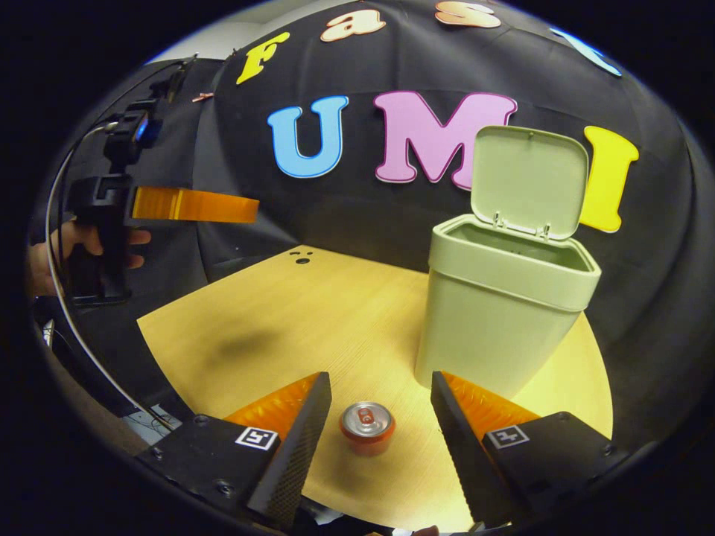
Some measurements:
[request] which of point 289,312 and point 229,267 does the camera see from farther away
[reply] point 229,267
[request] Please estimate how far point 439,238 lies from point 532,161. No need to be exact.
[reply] 246 millimetres
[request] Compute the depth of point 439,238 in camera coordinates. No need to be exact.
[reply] 257 millimetres
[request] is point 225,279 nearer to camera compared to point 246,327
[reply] no
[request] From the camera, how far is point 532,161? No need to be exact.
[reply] 267 millimetres
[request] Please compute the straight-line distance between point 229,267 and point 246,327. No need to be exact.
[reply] 559 millimetres
